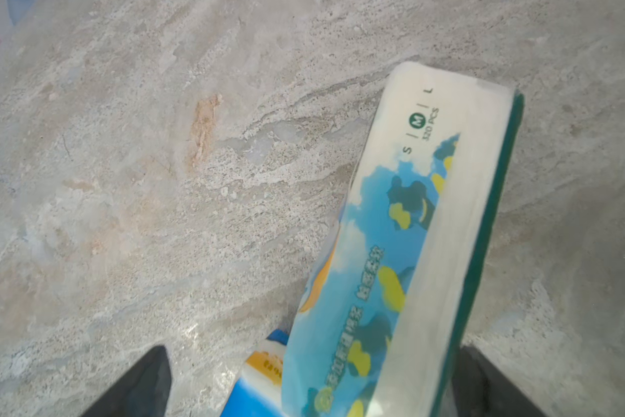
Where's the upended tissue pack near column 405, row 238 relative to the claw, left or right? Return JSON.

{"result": "right"}

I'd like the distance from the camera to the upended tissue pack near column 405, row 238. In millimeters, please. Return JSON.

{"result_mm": 129}

